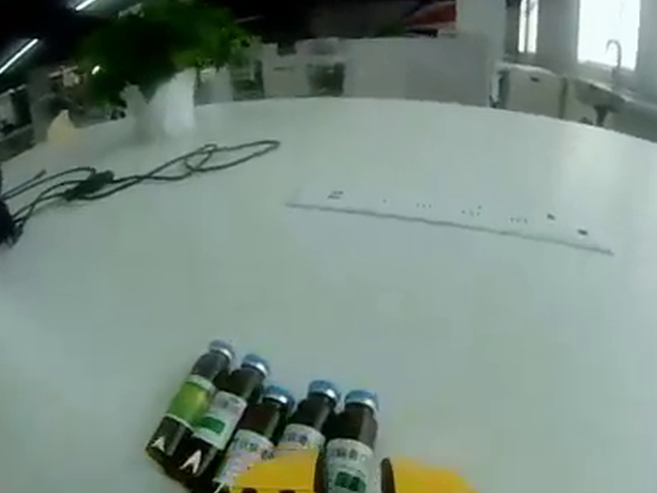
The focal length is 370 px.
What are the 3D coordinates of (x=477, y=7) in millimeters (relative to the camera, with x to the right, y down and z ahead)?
(1754, -3039, 3718)

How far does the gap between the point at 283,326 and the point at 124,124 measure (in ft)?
3.662

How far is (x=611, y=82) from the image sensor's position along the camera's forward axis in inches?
66.74

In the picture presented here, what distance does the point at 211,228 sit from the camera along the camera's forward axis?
323 mm

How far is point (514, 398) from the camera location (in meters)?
0.149

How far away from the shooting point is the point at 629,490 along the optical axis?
93mm

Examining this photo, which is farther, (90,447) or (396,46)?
(396,46)

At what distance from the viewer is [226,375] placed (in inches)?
6.49

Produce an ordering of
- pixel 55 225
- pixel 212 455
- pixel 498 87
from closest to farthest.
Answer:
pixel 212 455
pixel 55 225
pixel 498 87

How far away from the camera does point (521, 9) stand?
11.774ft

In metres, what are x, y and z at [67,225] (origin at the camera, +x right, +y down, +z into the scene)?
(-0.325, -0.033, 0.383)

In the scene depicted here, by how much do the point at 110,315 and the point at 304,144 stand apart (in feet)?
1.231

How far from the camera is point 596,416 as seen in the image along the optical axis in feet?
0.426

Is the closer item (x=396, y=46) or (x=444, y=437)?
(x=444, y=437)

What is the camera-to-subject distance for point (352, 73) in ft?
3.558

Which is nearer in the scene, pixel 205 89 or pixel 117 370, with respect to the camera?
pixel 117 370

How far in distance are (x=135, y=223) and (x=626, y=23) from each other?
2.777 metres

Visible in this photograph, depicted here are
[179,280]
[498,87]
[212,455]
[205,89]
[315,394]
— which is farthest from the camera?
[205,89]

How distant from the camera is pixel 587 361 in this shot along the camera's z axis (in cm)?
15.9

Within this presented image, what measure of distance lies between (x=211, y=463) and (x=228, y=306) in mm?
117

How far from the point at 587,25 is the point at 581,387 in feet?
11.832

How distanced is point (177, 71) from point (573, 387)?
74.9cm

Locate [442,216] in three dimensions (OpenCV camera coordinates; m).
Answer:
(0.096, -0.026, 0.305)
